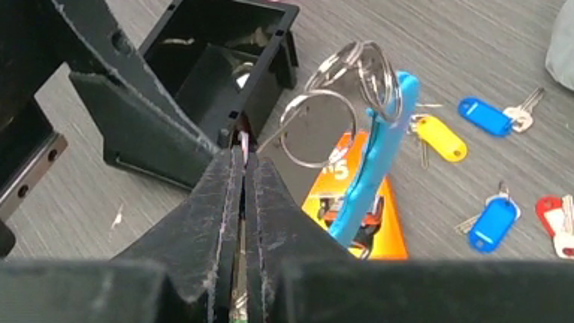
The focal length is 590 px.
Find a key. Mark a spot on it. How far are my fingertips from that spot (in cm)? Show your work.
Where the fingertips would meet: at (242, 168), depth ≈ 14.9 cm
Key: at (485, 237), depth ≈ 43.9 cm
Forward = object depth - fingertip depth = 43.9 - 14.9 = 29.0 cm
Right of the fingertips ≈ 17.7 cm
Down from the fingertips ≈ 8.7 cm
Distance = sqrt(forward^2 + right^2 + down^2) = sqrt(29.0^2 + 17.7^2 + 8.7^2) = 35.1 cm
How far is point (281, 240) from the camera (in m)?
0.090
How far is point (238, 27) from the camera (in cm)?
56.2
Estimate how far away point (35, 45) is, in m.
0.217
